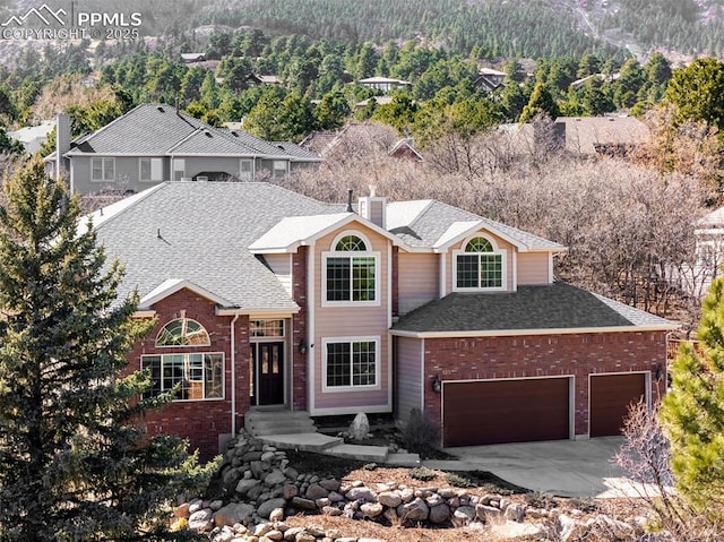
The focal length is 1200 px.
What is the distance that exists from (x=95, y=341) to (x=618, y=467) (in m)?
13.8

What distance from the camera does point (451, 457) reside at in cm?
2834

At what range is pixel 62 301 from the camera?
1881cm

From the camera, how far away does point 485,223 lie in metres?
31.5

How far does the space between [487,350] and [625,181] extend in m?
21.9

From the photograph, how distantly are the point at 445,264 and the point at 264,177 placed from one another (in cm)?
3363

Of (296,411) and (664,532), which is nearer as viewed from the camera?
(664,532)

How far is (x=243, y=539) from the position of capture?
77.3 ft

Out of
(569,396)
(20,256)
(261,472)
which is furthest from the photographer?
(569,396)

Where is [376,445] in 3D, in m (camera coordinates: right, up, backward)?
(0.33, -4.09, -28.16)

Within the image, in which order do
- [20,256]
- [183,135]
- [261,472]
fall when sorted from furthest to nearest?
[183,135] → [261,472] → [20,256]

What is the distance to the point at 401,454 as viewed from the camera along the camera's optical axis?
27578 mm

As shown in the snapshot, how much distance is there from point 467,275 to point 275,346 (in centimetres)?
555

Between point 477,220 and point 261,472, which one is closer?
point 261,472

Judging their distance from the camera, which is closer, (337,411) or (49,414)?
(49,414)

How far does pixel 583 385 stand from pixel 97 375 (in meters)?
15.6

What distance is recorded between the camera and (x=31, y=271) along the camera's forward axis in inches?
738

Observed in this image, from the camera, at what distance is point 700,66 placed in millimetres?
67750

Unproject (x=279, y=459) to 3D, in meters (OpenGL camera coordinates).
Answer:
(-1.81, -4.16, -26.41)

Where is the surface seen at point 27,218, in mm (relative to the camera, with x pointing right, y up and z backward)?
(-5299, 825, -19016)

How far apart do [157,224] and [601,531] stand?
48.7 feet

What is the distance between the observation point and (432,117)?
77.4 meters

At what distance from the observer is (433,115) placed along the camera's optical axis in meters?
77.3
